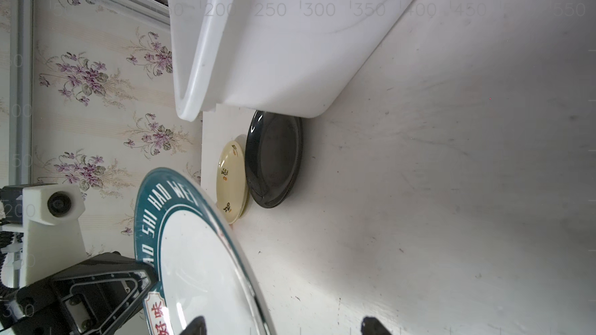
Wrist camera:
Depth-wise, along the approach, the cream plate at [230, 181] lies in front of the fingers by 38.2 cm.
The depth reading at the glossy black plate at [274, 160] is 33.0 cm.
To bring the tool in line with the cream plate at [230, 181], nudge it left.
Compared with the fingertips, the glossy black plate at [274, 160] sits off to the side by 0.6 cm left.
